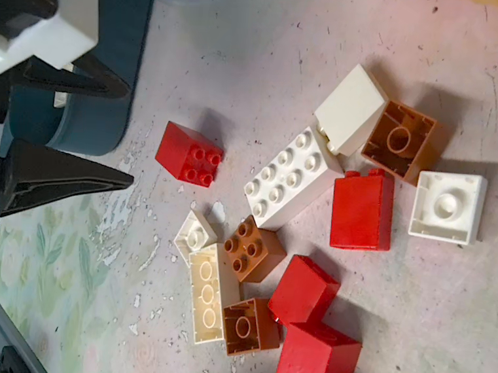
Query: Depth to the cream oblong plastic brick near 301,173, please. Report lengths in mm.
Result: Estimated at 282 millimeters.
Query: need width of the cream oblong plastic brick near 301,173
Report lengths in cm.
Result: Looks like 3.6 centimeters.
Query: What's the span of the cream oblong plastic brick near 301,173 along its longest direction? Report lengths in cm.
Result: Best guess, 6.5 centimeters.
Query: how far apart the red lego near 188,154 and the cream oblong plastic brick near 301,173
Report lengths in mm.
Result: 99 millimeters or so.
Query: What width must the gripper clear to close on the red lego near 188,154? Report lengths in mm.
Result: 46 millimeters
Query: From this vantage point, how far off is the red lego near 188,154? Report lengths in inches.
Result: 13.1 inches, roughly.
